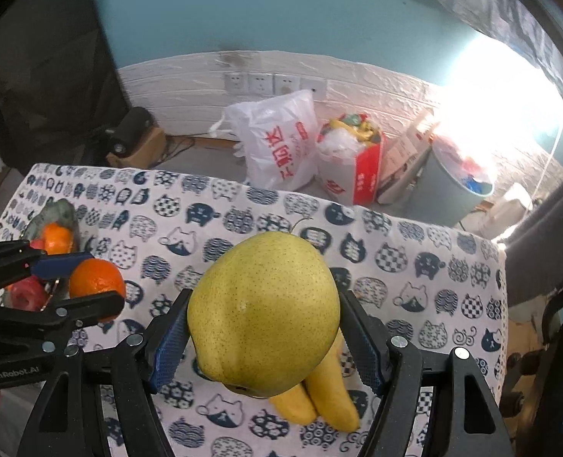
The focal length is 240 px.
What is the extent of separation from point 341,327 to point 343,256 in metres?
0.174

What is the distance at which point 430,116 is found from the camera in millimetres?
524

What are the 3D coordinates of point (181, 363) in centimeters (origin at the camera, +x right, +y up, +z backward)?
(-10.6, -14.6, -20.8)

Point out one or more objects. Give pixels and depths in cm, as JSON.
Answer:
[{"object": "orange", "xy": [96, 282], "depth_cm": 11.9}, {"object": "large yellow-green pear", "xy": [263, 311], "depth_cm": 8.1}, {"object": "bananas", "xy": [323, 399], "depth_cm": 18.0}]

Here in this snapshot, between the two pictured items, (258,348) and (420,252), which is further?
(420,252)

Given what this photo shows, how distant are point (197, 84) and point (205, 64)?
0.095 meters

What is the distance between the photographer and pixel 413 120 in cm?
61.7

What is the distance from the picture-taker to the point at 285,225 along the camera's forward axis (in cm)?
28.6

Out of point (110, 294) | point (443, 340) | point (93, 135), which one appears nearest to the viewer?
point (110, 294)

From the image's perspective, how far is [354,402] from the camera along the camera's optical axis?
0.626 ft

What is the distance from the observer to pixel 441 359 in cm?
6.4

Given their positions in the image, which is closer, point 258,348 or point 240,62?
point 258,348

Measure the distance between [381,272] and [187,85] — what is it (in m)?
0.858

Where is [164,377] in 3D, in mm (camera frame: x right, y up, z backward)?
(-41, -54, -65)

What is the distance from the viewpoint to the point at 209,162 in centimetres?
87.7

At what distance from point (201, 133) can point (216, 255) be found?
2.606 feet

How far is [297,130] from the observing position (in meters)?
0.653

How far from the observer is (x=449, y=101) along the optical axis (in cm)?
51.0
